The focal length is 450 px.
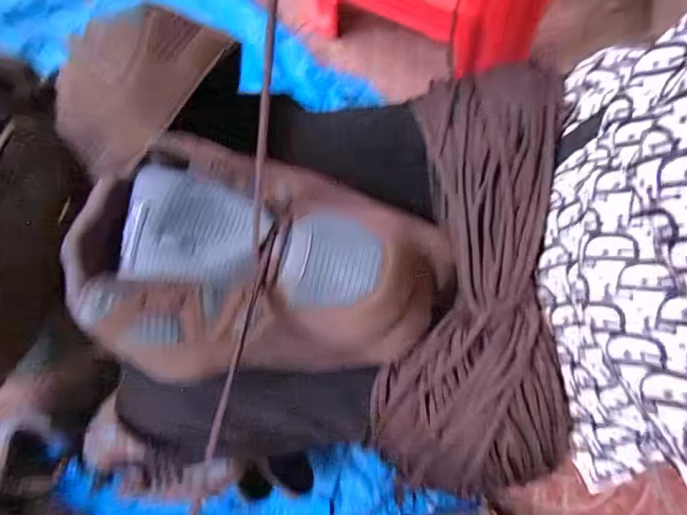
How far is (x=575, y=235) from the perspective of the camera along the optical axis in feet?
1.010

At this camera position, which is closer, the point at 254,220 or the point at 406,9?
the point at 254,220

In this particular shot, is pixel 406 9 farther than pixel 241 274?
Yes

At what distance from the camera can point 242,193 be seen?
0.301 m

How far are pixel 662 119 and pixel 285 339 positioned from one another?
251mm

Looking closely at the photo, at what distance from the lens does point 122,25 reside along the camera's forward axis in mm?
290

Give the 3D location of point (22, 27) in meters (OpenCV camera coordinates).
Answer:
(-0.628, -0.450, 0.873)

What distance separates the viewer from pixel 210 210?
0.293 metres

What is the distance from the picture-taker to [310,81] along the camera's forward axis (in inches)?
30.46

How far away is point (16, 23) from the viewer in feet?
2.844

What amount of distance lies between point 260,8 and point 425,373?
2.391ft

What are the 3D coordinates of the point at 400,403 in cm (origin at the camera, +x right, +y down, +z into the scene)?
(4.2, 10.8, 33.2)

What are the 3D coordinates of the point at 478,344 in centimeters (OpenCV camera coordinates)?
(9.6, 6.2, 31.6)

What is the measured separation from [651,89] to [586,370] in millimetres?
176

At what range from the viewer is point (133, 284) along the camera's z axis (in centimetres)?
25.7

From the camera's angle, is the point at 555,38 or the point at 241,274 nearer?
the point at 241,274

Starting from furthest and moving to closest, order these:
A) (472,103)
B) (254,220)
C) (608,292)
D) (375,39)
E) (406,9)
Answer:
(375,39), (406,9), (472,103), (254,220), (608,292)

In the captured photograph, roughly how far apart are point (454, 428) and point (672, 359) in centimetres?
14.7

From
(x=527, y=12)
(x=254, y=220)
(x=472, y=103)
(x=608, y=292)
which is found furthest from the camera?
(x=527, y=12)

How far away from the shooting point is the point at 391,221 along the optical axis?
30.8 centimetres

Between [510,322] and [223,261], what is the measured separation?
0.660 ft

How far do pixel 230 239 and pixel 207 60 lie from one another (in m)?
0.130

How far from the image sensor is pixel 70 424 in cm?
51.0
